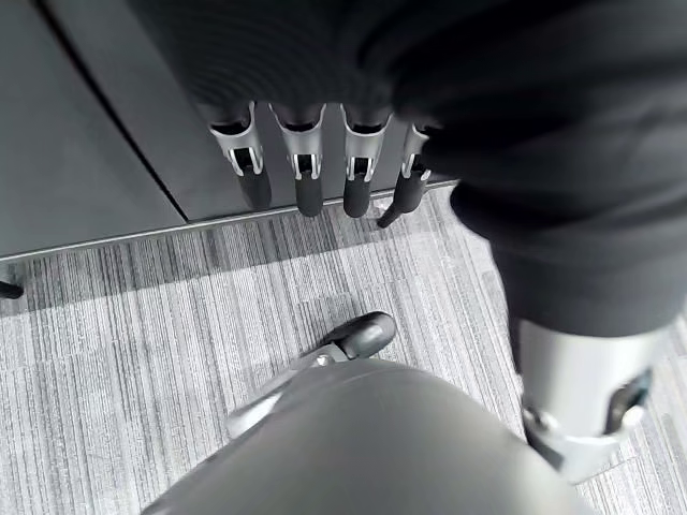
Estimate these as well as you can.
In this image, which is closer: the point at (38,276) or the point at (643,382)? the point at (643,382)
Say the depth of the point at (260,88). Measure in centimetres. roughly 8.0 centimetres
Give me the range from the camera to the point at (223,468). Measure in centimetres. roughly 11.5 centimetres
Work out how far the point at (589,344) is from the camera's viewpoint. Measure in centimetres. roughly 6.5 centimetres
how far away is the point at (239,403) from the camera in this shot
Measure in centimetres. roughly 59.9 centimetres
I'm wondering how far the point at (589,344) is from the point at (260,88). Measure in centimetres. roughly 9.0 centimetres
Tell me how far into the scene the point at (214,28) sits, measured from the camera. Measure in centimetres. roughly 6.4 centimetres
